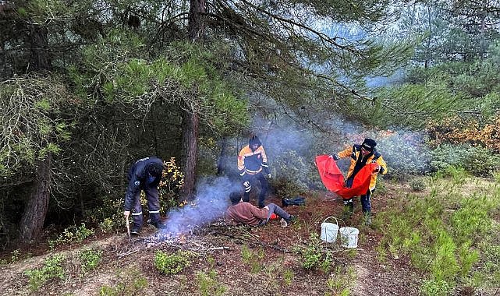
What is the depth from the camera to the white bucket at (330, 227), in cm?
592.6
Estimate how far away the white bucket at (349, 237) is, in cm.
580.9
